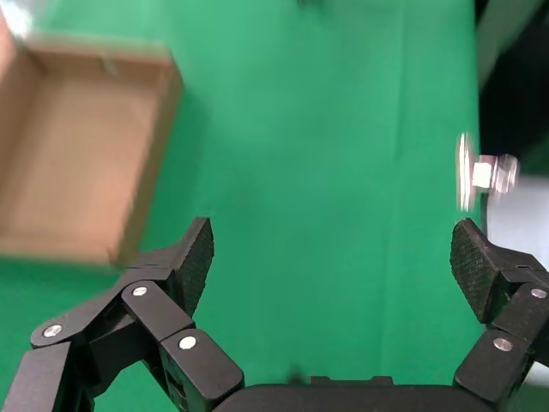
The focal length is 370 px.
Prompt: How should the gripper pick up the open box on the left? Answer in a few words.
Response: Gently pinch one side wall.

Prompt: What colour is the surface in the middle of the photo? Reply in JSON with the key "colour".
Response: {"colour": "green"}

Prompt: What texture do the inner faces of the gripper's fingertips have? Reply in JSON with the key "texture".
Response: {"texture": "bumpy"}

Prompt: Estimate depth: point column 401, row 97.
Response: 45.3 centimeters.

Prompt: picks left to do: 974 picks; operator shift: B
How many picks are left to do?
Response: There are 974 picks left to do.

